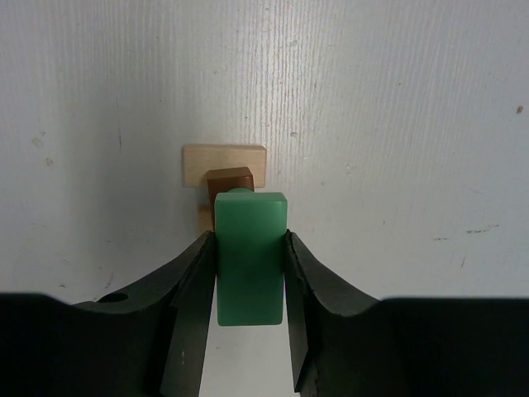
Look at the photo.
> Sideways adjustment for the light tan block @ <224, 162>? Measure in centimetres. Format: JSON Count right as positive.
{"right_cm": -2.3}
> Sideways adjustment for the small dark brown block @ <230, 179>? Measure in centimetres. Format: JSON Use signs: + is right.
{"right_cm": -1.6}
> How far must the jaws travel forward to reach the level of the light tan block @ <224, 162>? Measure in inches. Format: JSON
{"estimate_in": 3.5}
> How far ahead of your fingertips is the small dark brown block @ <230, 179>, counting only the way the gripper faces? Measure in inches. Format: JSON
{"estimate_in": 2.4}
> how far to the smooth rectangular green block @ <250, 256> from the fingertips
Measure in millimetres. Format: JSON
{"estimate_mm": 13}
